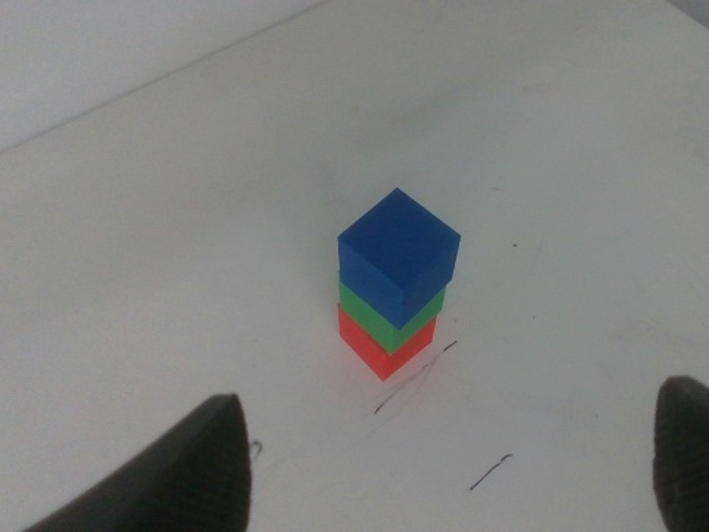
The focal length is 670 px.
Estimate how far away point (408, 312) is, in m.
0.408
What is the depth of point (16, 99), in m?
0.551
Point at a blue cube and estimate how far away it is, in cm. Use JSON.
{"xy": [399, 244], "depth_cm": 38.8}
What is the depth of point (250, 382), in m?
0.481
